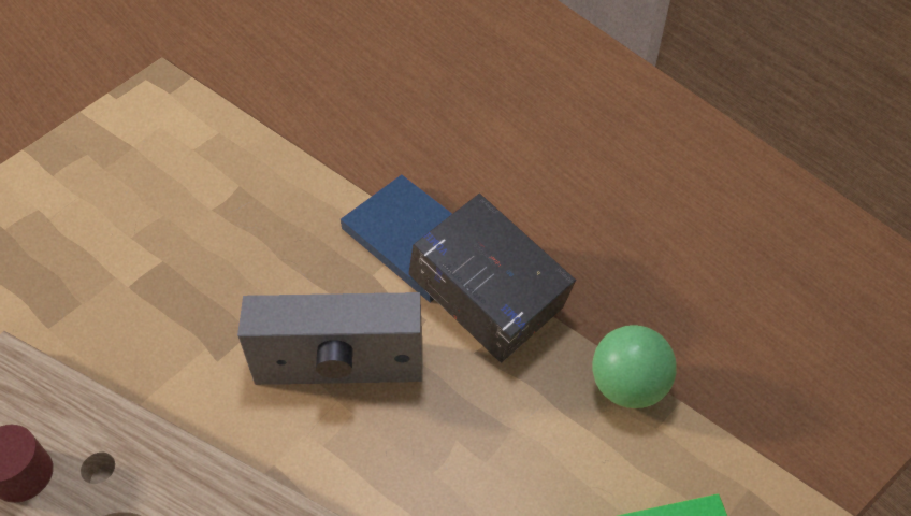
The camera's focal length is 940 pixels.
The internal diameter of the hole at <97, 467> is 1.7 cm.
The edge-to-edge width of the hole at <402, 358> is 0.8 cm.
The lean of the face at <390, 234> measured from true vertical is 90°.
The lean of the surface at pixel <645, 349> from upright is 81°.
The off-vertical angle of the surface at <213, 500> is 90°.
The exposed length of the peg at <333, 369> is 1.2 cm.
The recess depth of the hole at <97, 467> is 1.5 cm.
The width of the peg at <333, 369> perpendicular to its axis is 1.8 cm.
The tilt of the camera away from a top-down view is 37°.
